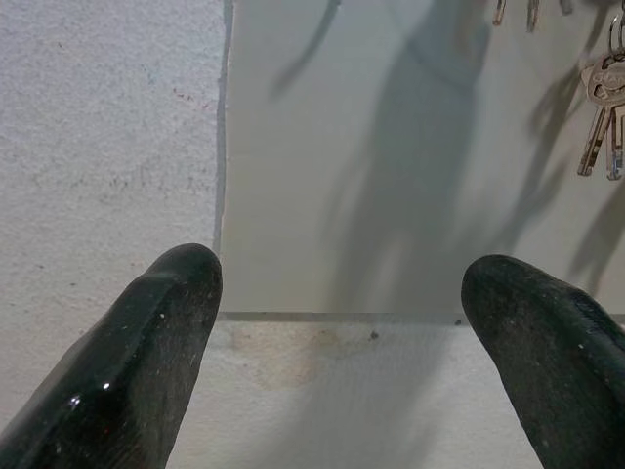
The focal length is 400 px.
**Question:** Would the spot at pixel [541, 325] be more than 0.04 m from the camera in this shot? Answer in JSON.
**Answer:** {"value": true}

